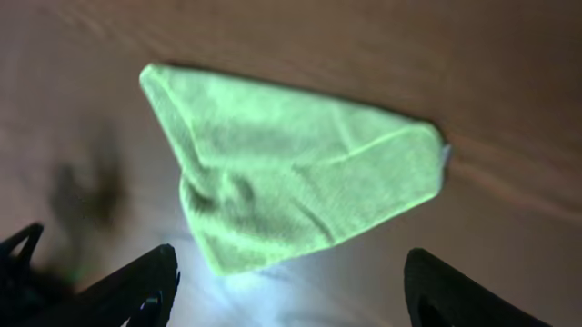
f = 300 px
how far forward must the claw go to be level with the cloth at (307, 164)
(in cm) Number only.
22.7
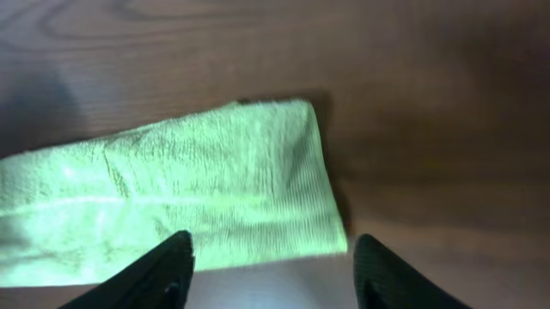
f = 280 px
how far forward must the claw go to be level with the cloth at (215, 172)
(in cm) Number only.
10.1
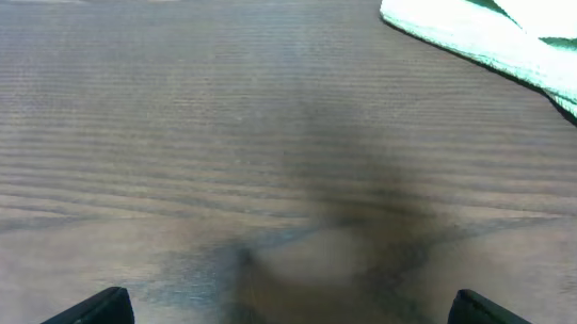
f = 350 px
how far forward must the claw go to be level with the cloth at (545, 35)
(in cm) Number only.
17.9
